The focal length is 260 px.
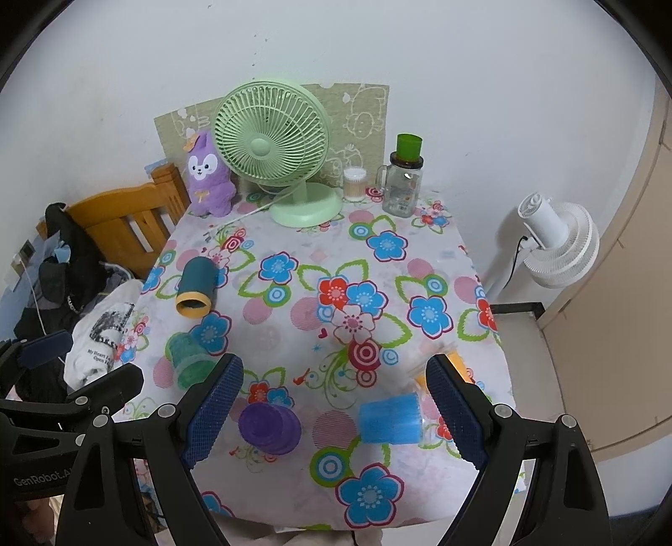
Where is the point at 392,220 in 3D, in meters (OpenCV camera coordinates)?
(0.132, -0.152, 0.566)

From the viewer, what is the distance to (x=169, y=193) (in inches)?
23.38

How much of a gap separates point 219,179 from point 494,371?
27.30 inches

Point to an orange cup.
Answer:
(456, 366)

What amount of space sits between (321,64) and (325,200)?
334mm

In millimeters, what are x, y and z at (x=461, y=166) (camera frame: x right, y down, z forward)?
(354, -335, 596)

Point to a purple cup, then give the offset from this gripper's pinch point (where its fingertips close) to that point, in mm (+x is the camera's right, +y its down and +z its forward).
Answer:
[269, 424], offset (-70, 111, 114)

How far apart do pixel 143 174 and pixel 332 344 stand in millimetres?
747

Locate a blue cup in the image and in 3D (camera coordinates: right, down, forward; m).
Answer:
(389, 420), at (0.063, 0.150, 0.260)

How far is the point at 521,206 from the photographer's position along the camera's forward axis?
0.58 metres

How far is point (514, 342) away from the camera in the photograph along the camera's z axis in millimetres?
1124

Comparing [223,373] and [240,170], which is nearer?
[223,373]

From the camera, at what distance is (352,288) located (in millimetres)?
451

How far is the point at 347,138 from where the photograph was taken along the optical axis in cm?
55.8

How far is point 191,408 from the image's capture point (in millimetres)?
73

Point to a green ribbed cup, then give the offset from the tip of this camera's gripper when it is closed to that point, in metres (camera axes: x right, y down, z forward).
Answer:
[187, 361], offset (-0.196, 0.063, 0.166)

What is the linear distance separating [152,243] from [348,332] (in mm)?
796

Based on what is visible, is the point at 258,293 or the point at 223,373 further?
the point at 258,293

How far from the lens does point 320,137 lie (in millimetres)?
373

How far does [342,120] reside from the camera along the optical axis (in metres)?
0.52

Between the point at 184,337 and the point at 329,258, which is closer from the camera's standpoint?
the point at 184,337
